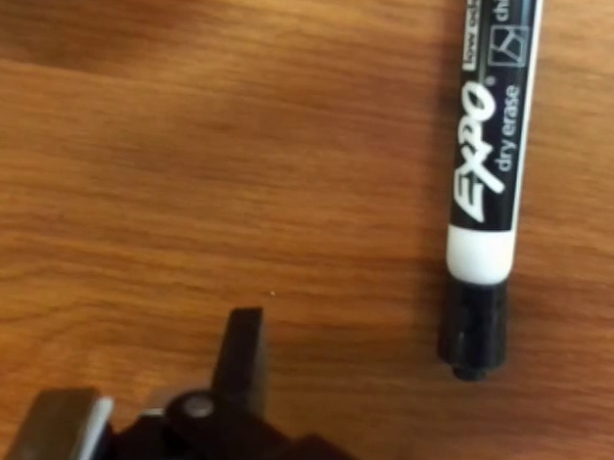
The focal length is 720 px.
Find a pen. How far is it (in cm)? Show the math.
Pixel: (492, 188)
Edges: (456, 130), (524, 138)
Size in pixels = sqrt((524 - 456)^2 + (138 - 130)^2) = 68 px
Actual size: about 1.7 cm
Depth = focal length * actual size / size in pixels = 720 * 1.7 / 68 = 18.0 cm
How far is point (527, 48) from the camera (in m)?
0.178
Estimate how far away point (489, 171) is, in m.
0.182
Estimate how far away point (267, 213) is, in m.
0.203
